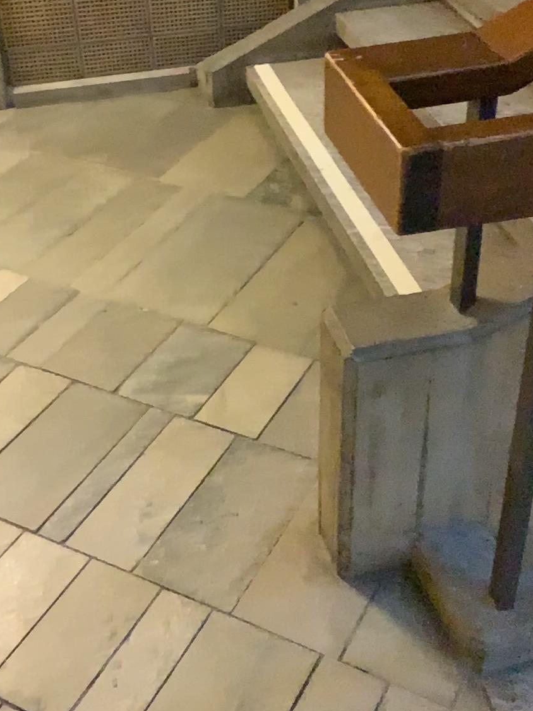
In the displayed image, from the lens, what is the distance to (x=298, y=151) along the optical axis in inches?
115

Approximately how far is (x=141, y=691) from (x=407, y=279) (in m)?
1.02

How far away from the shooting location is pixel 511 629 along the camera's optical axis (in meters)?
1.64

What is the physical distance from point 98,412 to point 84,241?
28.7 inches

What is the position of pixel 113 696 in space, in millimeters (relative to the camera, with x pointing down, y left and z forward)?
(537, 243, 1642)

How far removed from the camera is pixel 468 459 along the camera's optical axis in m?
1.71

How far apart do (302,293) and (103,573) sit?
0.96m

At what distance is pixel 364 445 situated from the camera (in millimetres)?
1638

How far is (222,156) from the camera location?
317 cm

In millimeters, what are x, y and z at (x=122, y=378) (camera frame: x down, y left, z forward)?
(52, 324, 2286)

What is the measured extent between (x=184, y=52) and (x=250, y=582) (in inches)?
90.1

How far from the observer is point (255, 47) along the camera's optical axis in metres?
3.48

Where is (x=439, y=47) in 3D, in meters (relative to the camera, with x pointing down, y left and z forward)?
(-0.42, -0.24, 1.34)

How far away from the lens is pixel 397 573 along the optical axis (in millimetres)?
1814

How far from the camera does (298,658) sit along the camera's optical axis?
169 cm

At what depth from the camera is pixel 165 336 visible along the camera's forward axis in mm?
2409

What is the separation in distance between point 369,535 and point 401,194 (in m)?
0.77
